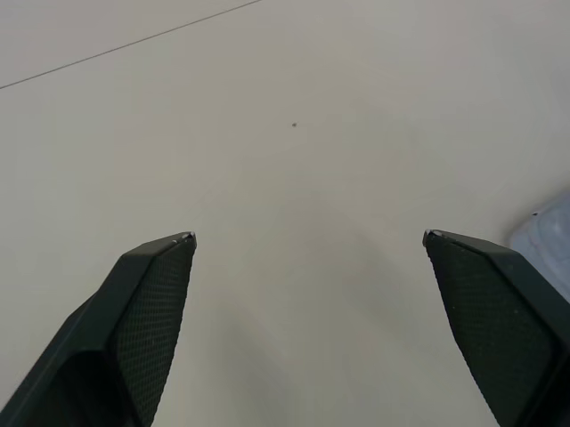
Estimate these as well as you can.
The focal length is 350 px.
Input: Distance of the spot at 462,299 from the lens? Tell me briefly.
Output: Estimated at 0.082 m.
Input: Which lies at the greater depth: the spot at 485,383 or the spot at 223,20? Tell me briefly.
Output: Farther: the spot at 223,20
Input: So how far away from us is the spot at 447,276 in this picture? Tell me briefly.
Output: Approximately 0.090 m.
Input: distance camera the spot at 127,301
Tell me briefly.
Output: Estimated at 0.062 m.
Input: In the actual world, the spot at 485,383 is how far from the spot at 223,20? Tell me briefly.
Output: Around 0.270 m, point to point.
